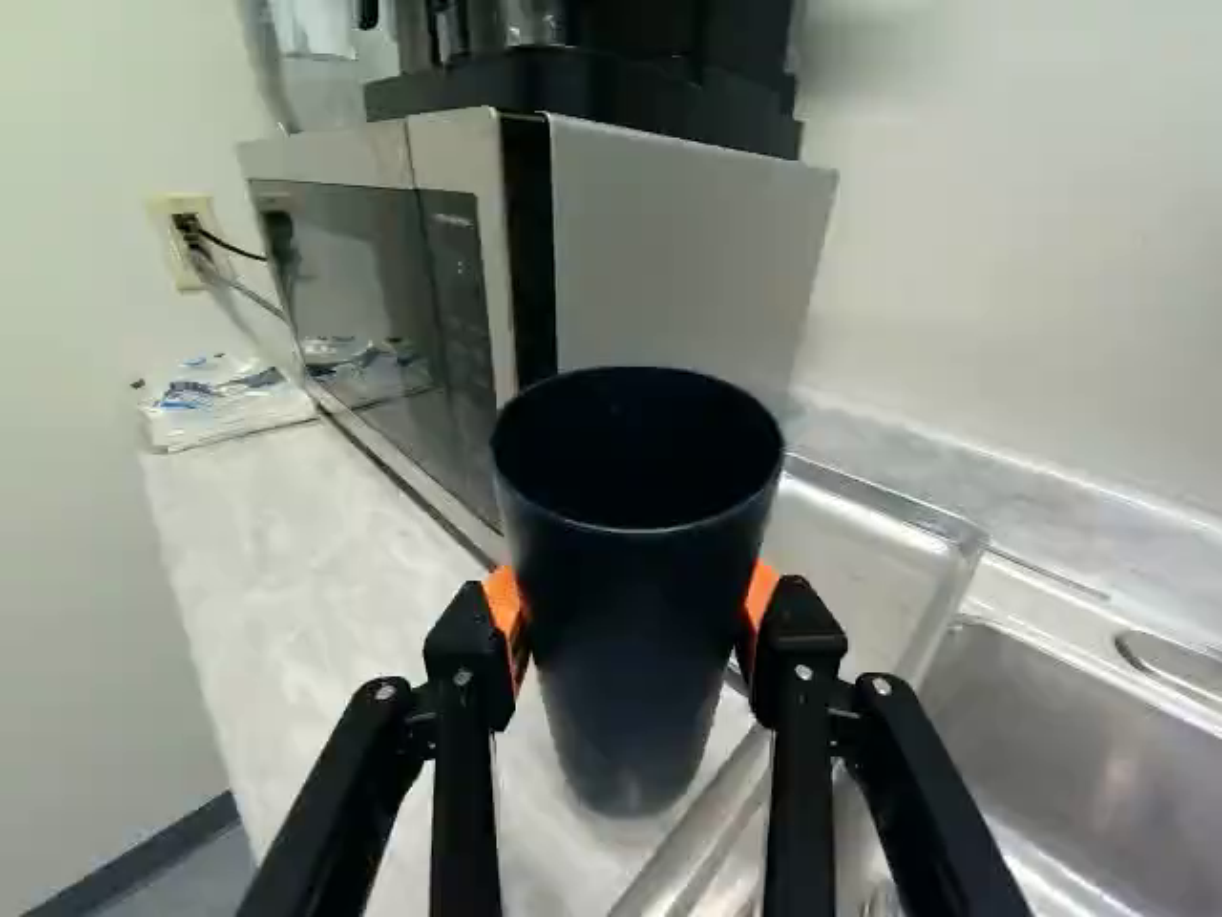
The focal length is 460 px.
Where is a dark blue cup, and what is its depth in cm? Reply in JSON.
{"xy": [629, 690], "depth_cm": 13.1}
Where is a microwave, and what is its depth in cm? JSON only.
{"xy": [659, 258], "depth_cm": 29.8}
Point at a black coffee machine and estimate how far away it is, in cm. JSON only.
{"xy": [594, 81], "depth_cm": 25.4}
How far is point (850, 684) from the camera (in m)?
0.125
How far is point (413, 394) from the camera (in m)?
0.372
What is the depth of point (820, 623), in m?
0.130
